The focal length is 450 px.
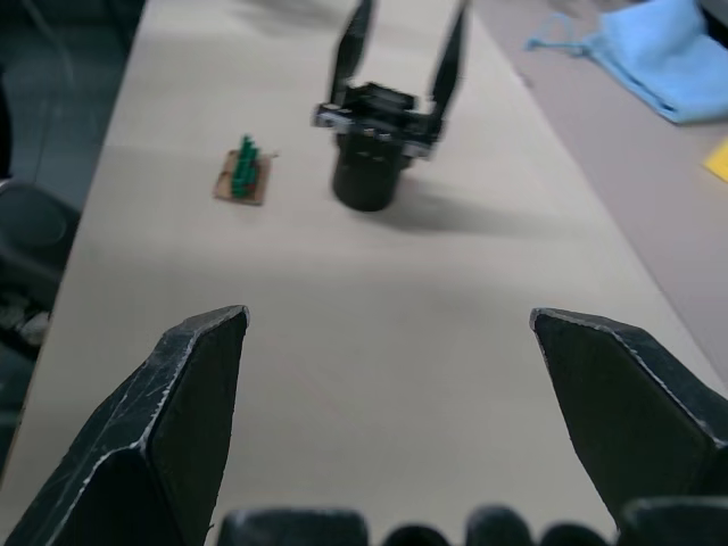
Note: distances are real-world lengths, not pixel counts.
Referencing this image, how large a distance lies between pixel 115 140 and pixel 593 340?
288 millimetres

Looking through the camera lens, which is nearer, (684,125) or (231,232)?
(231,232)

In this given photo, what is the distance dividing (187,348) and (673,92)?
639 mm

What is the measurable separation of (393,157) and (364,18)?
0.07 metres

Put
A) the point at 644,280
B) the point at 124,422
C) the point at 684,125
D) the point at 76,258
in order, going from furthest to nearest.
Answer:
the point at 684,125, the point at 644,280, the point at 76,258, the point at 124,422

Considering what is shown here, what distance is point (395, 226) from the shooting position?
0.28m

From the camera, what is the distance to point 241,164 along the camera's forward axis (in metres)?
0.27

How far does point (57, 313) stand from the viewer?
19.4cm

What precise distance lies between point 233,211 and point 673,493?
0.773 ft

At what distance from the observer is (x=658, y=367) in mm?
67

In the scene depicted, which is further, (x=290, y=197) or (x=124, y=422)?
(x=290, y=197)

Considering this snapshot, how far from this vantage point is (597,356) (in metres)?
0.08

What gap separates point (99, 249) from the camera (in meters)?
0.22

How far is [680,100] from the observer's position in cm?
51.7

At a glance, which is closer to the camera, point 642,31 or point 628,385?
point 628,385

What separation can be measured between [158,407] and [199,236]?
19.1 centimetres

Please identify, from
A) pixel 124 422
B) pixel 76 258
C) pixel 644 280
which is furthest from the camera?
pixel 644 280

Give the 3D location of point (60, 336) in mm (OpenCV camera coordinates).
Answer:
(-130, 29, 188)

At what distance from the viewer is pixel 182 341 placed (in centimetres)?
7.4

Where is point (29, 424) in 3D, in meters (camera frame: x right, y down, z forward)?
(-0.126, 0.059, 0.165)

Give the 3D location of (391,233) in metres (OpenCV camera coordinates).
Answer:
(0.015, -0.021, 0.273)

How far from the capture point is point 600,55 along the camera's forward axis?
0.57 metres

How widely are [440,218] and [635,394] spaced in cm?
23.0
